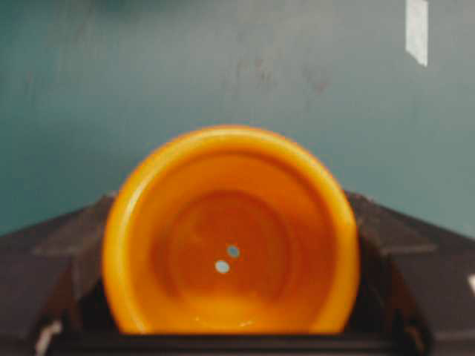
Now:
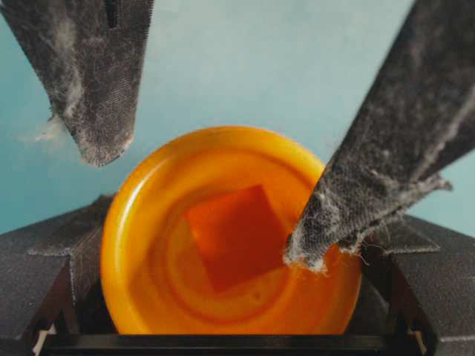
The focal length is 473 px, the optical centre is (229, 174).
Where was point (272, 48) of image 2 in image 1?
out of view
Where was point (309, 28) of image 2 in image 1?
out of view
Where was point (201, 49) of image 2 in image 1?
out of view
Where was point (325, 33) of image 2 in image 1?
out of view
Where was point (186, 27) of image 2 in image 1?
out of view
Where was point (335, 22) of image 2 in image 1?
out of view
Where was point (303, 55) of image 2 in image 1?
out of view
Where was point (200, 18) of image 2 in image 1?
out of view
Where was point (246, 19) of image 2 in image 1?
out of view
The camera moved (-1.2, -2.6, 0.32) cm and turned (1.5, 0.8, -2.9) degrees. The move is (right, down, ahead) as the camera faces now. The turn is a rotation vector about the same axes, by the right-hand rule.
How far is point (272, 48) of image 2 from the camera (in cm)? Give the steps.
In image 1: out of view, so can't triangulate
Depth ≈ 26.6 cm
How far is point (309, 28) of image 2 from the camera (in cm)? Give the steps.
In image 1: out of view, so can't triangulate
Depth ≈ 27.1 cm
